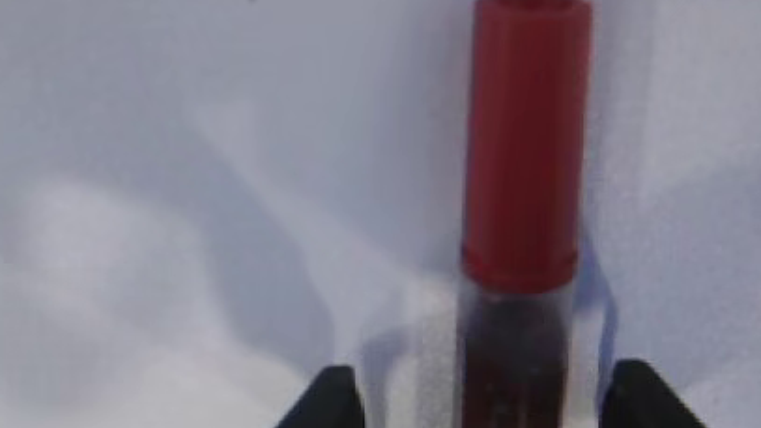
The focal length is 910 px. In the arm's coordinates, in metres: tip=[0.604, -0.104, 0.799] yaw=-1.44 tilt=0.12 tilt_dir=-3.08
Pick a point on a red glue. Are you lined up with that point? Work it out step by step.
Red glue: pixel (516, 402)
Going straight down, the gripper lands at: (478, 390)
Offset right in the image ~ 0.005 m
Offset up in the image ~ 0.006 m
Image right, in the arm's axes = (cos(yaw), sin(yaw)) = (cos(-1.44), sin(-1.44)) = (0.130, -0.991)
Image up, in the arm's axes = (-sin(yaw), cos(yaw)) = (0.991, 0.130)
Move = offset right * image right + offset up * image up = 0.005 * (0.130, -0.991) + 0.006 * (0.991, 0.130) = (0.007, -0.004) m
Target = tip + move = (0.604, -0.104) + (0.007, -0.004) = (0.611, -0.108) m
Length of the move = sqrt(0.007**2 + (-0.004)**2) = 0.008 m
Lined up (within 0.02 m)? 0.008 < 0.02, so yes
